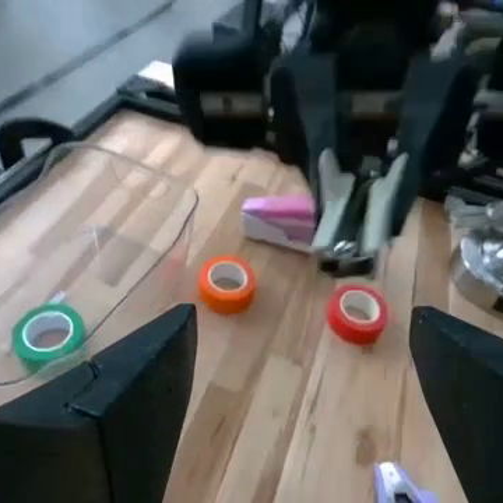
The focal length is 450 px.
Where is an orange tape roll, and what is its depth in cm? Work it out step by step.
Pixel: (225, 274)
Endpoints: (227, 256), (227, 313)
Apparent size = 313 - 256 = 57 px
Real size ~ 6.3 cm
Distance from the camera = focal length * real size / apparent size = 450 * 6.3 / 57 = 49.7 cm
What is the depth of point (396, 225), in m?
0.15
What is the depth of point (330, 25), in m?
0.21
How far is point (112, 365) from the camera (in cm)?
7.2
